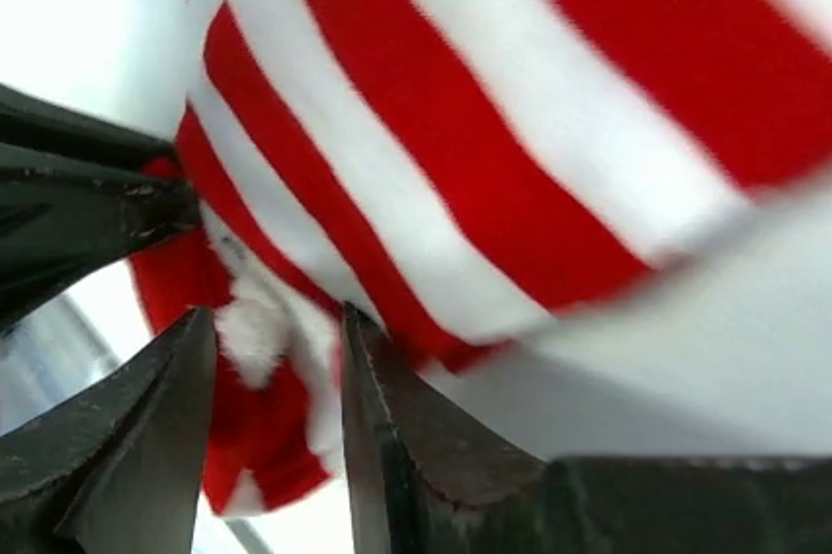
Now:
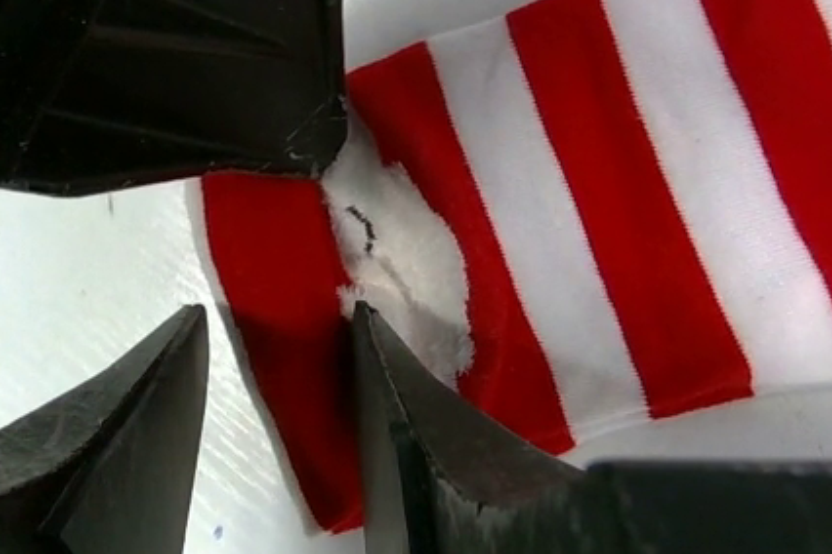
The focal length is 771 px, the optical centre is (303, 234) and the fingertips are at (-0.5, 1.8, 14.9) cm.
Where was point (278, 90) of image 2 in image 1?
[75, 217]
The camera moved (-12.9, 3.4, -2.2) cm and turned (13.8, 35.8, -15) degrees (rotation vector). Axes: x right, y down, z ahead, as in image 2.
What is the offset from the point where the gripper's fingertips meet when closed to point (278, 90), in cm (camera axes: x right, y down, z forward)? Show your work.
In image 1: (75, 217)
Lens distortion: small
Corrected for the turn = (75, 217) rotated by (-13.8, -35.8, 15) degrees = (-710, 270)
Parallax in x = -710 - 278 = -988 px
Pixels from centre = -710 - 303 = -1013 px
Depth = (focal length * move right - pixels from centre * move ahead) / parallax = (771 * (-12.9) - (-1013) * (-2.2)) / (-988) = (-9945.9 - 2228.6) / (-988) = -12174.5 / (-988) = 12.3 cm
Right of the camera = (x - centre x) * depth / focal length = (278 - 303) * 12.3 / 771 = -0.4 cm
Down from the camera = (y - centre y) * depth / focal length = (90 - 234) * 12.3 / 771 = -2.3 cm
From the fingertips = (right, down, depth) - fingertips = (-0.4, -2.3, 12.3) - (-0.5, 1.8, 14.9) = (0.1, -4.1, -2.6) cm
If I closed now, would that point be between the fingertips? no
